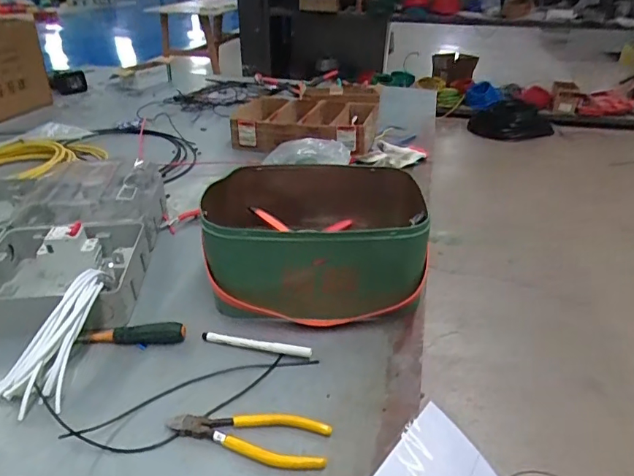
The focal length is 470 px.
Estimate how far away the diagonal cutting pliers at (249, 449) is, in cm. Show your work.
Edges: (174, 417), (328, 436)
Actual size across the view: about 15.7 cm
Size in the image = sqrt((328 - 174)^2 + (436 - 417)^2) = 155 px
Depth = focal length * actual size / size in the image = 470 * 15.7 / 155 = 47.6 cm
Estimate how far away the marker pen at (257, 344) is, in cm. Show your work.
Edges: (202, 336), (312, 353)
Actual size across the view: about 13.6 cm
Size in the image = sqrt((312 - 202)^2 + (353 - 336)^2) = 111 px
Depth = focal length * actual size / size in the image = 470 * 13.6 / 111 = 57.6 cm
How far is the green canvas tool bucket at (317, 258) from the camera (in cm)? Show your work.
Edges: (202, 244), (428, 244)
Actual size across the view: about 33.4 cm
Size in the image = 428 - 202 = 226 px
Depth = focal length * actual size / size in the image = 470 * 33.4 / 226 = 69.5 cm
